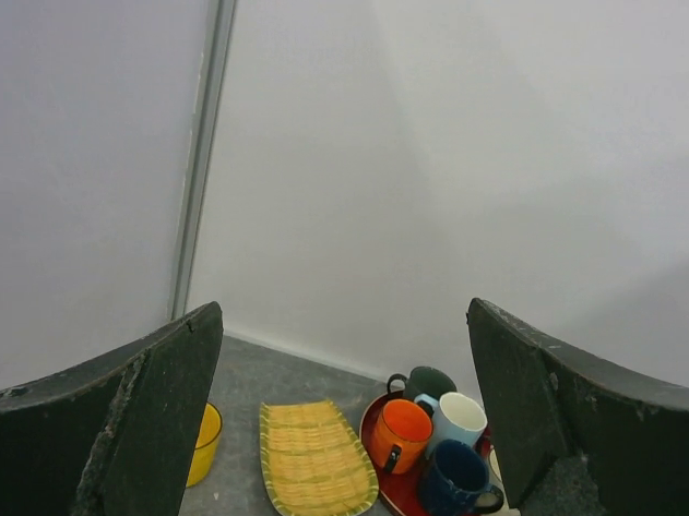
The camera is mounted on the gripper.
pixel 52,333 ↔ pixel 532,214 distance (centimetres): 73.4
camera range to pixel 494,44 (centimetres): 65.4
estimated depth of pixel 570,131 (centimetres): 69.3
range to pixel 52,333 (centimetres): 48.4
